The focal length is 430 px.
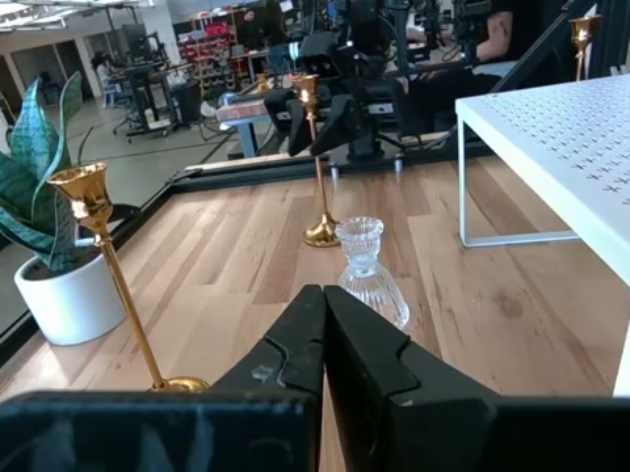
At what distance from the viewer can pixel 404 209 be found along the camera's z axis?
57.1 cm

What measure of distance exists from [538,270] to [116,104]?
168.30 inches

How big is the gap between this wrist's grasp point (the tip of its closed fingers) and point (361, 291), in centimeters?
25.7

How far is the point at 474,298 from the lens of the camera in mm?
384

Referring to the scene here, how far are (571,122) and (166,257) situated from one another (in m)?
0.470

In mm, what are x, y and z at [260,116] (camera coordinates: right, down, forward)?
(-258, -561, 1980)

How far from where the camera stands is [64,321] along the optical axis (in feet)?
1.301

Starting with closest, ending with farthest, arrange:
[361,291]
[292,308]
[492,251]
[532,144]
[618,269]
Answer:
[292,308]
[618,269]
[532,144]
[361,291]
[492,251]

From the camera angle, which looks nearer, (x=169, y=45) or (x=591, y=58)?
(x=591, y=58)

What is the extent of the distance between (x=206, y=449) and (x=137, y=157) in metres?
3.731

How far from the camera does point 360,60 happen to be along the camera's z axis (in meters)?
0.535

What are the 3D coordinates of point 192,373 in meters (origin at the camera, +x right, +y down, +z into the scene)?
(-0.104, 0.116, 0.352)

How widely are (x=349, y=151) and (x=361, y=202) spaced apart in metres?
0.167

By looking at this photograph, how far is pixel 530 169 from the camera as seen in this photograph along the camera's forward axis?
0.745 feet

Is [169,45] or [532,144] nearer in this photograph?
[532,144]

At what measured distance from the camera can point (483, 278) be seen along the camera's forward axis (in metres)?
0.407

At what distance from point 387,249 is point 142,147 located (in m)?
3.714

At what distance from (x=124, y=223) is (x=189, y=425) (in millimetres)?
675

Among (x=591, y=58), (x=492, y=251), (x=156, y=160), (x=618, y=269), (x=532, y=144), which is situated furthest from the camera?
(x=156, y=160)

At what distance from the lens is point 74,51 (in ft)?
12.077

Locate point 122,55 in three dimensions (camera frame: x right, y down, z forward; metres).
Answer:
(-1.773, -1.663, 3.788)

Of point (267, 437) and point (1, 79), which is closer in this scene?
point (267, 437)

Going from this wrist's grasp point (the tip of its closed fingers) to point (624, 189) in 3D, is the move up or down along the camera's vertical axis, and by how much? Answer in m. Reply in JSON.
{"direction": "up", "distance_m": 0.039}

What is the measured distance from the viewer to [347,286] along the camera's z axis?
0.367 meters

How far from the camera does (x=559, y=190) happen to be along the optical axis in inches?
7.78

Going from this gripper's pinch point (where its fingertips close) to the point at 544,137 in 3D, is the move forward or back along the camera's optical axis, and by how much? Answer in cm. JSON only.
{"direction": "forward", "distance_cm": 15.0}

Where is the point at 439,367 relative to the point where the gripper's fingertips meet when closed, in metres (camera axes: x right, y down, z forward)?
(0.017, 0.000, -0.043)
